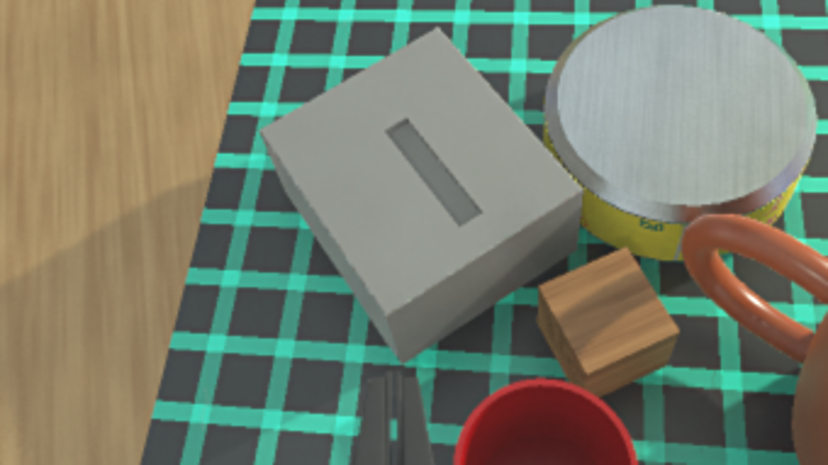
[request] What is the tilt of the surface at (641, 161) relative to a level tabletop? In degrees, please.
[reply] 0
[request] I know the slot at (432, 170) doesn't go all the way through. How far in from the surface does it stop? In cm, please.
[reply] 0.3
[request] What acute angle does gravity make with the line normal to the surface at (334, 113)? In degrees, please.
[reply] 0
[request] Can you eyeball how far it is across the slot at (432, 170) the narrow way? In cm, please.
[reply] 0.9
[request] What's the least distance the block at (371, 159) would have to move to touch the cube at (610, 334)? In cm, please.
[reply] 1.3
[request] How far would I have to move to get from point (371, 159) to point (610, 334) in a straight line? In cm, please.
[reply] 8.9
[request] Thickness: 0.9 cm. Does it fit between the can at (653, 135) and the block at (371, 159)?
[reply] No
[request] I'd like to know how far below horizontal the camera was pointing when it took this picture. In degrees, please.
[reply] 63
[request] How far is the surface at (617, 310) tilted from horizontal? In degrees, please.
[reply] 0
